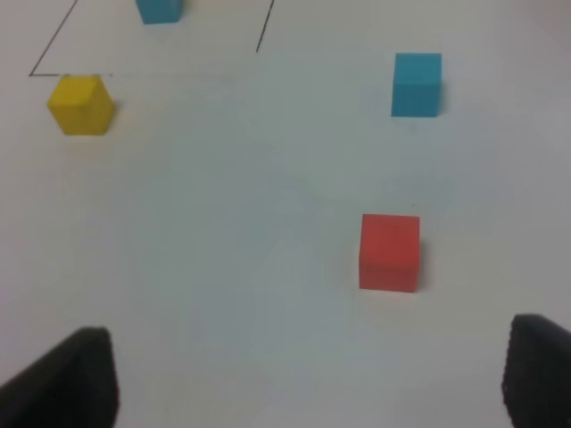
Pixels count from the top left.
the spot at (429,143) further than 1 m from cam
no

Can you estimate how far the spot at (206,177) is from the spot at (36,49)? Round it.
0.30 m

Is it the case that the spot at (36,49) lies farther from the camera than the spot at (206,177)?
yes

